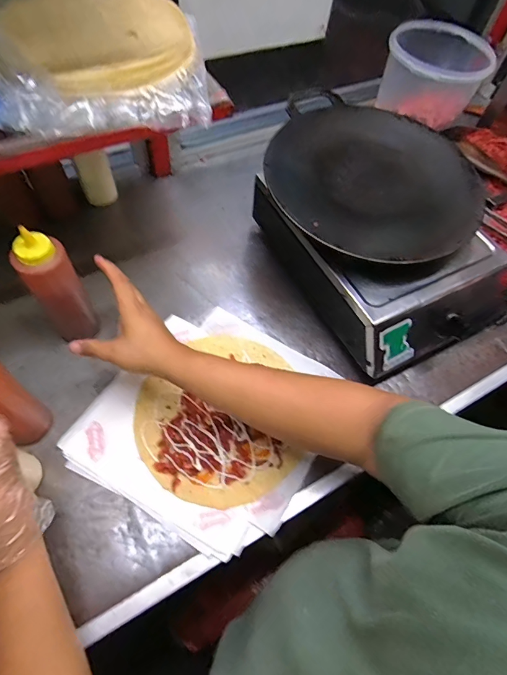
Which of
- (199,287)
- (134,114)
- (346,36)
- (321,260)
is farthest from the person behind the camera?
(346,36)

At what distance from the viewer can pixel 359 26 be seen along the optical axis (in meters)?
0.781

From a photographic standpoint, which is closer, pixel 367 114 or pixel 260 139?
pixel 367 114

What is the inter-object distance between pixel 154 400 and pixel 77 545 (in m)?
0.198

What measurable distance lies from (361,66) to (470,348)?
644mm

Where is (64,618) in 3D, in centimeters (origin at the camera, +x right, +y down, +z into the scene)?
(-18.7, 27.7, 38.8)

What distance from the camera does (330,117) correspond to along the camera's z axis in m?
0.669

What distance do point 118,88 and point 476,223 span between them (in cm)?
54.8

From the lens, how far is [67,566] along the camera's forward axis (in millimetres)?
466

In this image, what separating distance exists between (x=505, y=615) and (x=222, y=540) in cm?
33.8

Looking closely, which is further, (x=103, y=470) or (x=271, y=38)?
(x=271, y=38)

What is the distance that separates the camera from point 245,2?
0.644m

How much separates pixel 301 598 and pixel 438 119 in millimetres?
959

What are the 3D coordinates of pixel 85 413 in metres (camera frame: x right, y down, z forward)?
(-0.237, 0.107, 0.556)

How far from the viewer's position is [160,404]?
0.563 meters

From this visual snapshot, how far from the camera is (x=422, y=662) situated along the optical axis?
221mm

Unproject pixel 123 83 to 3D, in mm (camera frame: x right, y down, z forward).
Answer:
(-138, -270, 417)

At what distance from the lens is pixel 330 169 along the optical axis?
0.626m

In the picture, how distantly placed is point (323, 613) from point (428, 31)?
1.163 meters

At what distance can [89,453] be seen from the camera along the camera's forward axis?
525 millimetres

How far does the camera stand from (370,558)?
0.356 metres

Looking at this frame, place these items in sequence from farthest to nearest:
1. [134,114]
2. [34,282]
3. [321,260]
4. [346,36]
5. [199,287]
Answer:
[346,36], [199,287], [321,260], [34,282], [134,114]
